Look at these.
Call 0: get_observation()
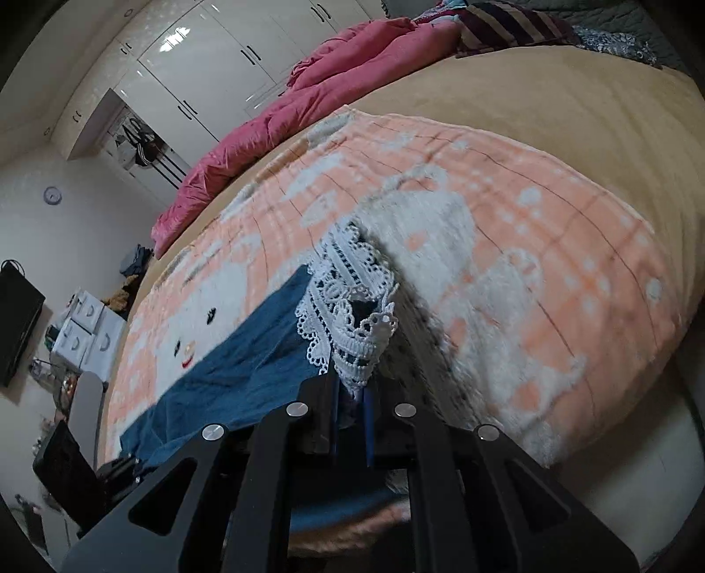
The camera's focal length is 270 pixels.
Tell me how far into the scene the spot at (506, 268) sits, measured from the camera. 165 mm from the camera.
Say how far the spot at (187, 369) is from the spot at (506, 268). I'd say 434 mm.
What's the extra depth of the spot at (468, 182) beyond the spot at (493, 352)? Looks like 93 mm.
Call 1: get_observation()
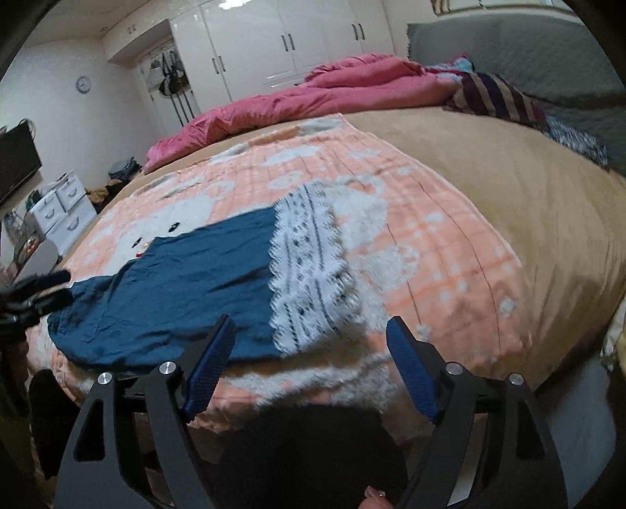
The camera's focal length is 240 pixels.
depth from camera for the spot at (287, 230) About 268 mm from the camera.
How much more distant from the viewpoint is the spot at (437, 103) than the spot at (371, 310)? by 543 mm
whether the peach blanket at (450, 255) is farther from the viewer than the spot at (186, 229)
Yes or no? no
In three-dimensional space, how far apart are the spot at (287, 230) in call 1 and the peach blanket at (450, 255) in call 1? They're about 173 mm apart.
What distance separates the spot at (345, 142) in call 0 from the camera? It's roughly 472 mm from the lens.
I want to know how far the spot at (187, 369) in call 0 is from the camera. Somewhere near 355 mm.
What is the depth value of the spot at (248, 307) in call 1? Its depth is about 209 mm.
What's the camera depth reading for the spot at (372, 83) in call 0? Roughly 671 mm from the viewpoint.
